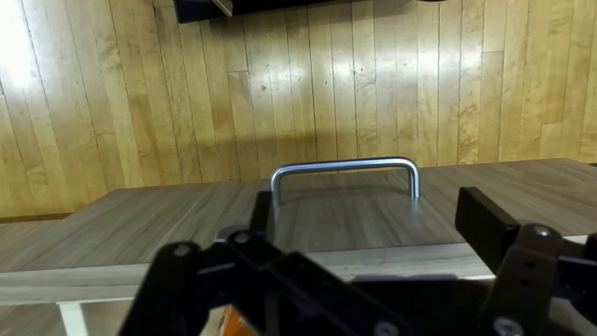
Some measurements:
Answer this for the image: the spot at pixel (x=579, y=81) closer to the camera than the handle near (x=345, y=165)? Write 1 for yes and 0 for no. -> 0
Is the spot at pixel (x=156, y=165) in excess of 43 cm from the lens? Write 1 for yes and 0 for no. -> 1
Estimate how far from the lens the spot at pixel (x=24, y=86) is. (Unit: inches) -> Roughly 38.4 in.
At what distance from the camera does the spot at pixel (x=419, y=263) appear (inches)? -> Roughly 7.1 in.
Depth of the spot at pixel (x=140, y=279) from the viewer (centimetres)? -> Roughly 18.3 cm.
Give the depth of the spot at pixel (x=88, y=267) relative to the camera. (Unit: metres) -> Roughly 0.182 m.
